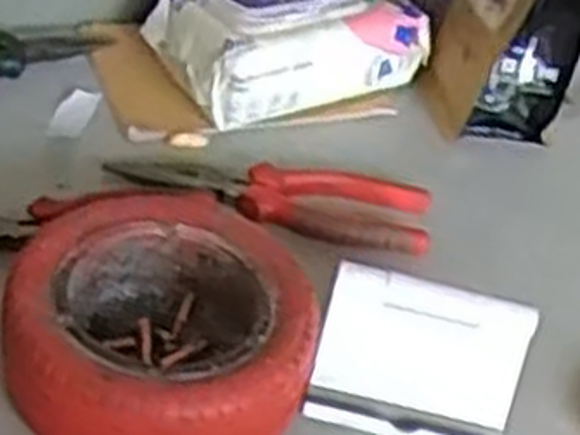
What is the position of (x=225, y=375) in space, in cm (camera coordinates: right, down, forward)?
(-2.8, 6.9, 53.3)

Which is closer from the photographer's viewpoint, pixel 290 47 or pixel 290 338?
pixel 290 338

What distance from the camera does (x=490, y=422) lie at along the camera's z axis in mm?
605

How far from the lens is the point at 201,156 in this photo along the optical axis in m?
0.721

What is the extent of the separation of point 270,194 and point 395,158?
3.83 inches

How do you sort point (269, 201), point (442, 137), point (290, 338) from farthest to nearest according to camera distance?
point (442, 137), point (269, 201), point (290, 338)

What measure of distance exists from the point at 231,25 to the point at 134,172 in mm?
103

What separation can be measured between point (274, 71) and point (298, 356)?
23.1cm

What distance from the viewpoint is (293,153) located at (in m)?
0.738

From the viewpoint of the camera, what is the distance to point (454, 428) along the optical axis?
60.1 cm

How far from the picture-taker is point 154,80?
75.7cm

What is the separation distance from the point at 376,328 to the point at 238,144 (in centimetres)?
18.8

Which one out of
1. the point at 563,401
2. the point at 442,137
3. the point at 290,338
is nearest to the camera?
the point at 290,338

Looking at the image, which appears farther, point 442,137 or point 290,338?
point 442,137

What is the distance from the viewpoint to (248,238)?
599 millimetres

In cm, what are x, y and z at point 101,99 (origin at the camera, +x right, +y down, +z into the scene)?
(-11.4, -7.2, 73.7)

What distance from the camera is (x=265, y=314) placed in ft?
1.871

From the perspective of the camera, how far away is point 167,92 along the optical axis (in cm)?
75.3

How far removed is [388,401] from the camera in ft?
1.977

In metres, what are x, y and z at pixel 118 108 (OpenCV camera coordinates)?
(-0.104, -0.066, 0.735)

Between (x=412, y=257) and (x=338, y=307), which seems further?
(x=412, y=257)

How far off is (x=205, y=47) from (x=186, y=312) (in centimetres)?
18.7
